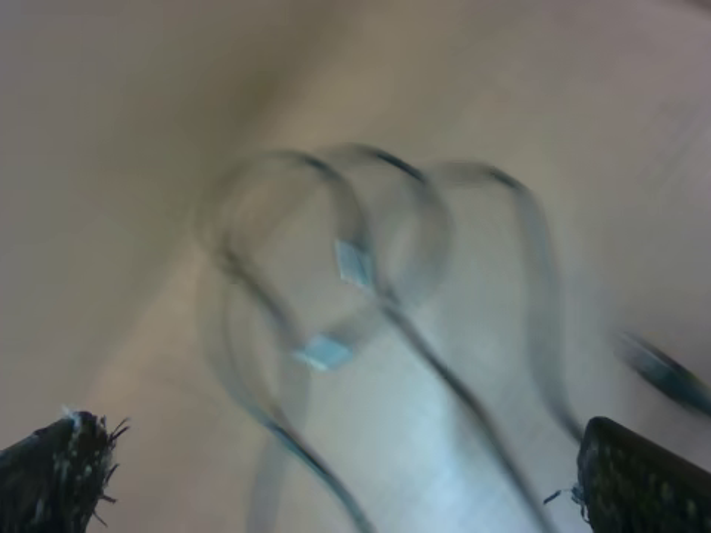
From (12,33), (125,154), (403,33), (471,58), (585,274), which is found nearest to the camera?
(12,33)

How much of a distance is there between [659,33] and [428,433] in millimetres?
289

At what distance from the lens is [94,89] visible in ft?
0.927

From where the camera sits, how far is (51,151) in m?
0.284

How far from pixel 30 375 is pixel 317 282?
0.236 metres

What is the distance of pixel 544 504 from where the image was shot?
26.8 centimetres

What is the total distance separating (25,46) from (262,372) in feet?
0.794

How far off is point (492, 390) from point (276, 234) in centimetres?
19.3

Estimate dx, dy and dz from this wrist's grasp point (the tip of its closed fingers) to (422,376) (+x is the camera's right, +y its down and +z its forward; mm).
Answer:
(44, 36, 212)

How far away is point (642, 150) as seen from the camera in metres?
0.290

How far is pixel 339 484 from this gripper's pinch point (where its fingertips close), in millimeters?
242

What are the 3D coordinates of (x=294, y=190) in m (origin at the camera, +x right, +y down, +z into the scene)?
(-0.048, -0.059, 0.375)

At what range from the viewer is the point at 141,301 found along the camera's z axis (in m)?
0.405

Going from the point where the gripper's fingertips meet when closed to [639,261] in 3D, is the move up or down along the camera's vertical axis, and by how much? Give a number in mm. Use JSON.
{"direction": "up", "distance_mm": 37}

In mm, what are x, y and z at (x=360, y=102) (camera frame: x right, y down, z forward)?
(4, -126, 370)

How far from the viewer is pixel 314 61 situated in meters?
0.395

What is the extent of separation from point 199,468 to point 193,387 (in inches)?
2.34

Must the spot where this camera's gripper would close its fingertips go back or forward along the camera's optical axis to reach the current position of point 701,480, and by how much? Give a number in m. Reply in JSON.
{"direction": "back", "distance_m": 0.025}

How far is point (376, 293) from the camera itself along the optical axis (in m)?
0.331

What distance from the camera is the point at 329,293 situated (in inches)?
13.54

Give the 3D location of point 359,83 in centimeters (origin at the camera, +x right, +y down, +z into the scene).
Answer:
(0.3, -14.3, 37.5)

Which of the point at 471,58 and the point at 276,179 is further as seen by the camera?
the point at 276,179

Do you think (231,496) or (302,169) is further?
(302,169)

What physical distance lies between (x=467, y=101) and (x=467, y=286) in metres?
0.133

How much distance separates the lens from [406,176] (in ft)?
1.123

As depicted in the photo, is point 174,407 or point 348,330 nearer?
point 348,330

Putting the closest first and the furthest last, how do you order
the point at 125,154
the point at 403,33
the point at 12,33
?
the point at 12,33 → the point at 125,154 → the point at 403,33
